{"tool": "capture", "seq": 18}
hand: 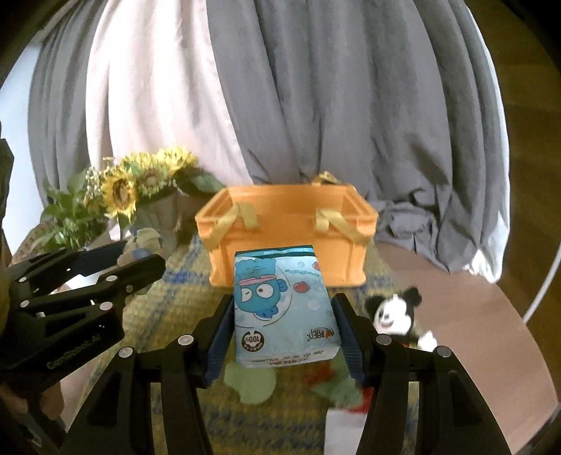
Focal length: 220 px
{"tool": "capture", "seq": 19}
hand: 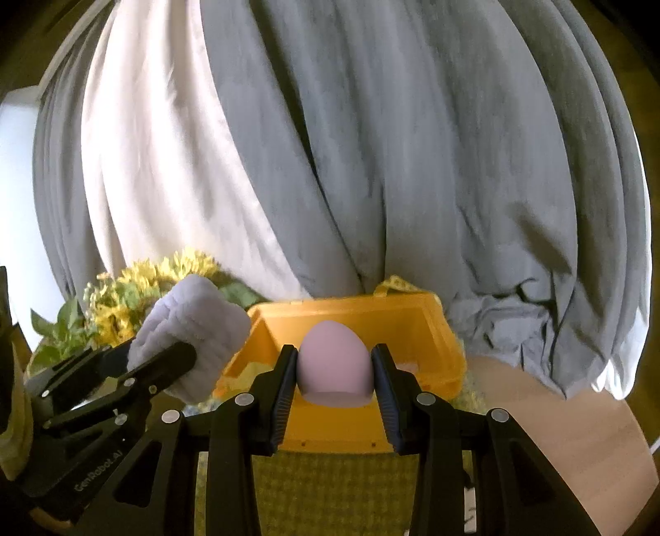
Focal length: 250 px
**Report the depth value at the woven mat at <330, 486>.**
Approx. 0.237 m

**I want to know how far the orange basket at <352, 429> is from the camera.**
Approx. 0.298 m

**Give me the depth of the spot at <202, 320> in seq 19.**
Approx. 0.128 m

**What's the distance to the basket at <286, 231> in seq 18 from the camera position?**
Approx. 0.323 m

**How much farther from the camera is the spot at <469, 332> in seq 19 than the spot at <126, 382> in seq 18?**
0.389 m

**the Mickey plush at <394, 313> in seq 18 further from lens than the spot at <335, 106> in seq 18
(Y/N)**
N

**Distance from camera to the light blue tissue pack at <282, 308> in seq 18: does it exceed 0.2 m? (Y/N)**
N

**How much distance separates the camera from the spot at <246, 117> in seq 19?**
Approx. 0.325 m

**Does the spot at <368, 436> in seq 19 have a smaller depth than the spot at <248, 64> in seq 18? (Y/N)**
Y

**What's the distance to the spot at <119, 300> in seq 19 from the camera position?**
Approx. 0.265 m

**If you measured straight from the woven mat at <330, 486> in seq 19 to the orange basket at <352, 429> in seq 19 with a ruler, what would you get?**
Approx. 0.086 m

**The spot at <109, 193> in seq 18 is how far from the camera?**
Approx. 0.295 m

